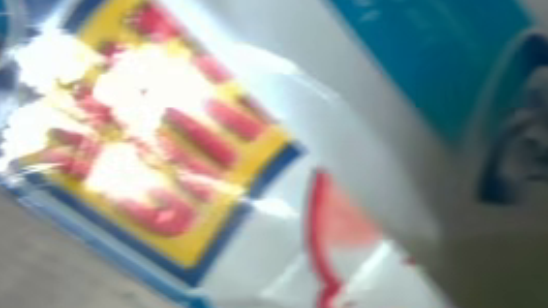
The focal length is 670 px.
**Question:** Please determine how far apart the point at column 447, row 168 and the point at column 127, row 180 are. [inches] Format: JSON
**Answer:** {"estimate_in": 2.1}

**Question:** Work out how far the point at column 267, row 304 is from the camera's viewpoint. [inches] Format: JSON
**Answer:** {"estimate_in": 4.6}

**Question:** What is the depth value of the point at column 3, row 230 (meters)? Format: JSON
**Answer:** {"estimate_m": 0.163}

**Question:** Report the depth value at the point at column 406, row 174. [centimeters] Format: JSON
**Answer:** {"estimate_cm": 10.2}

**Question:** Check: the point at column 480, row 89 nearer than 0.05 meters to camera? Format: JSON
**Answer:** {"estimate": false}

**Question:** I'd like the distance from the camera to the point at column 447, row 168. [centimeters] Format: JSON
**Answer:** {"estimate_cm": 10.0}

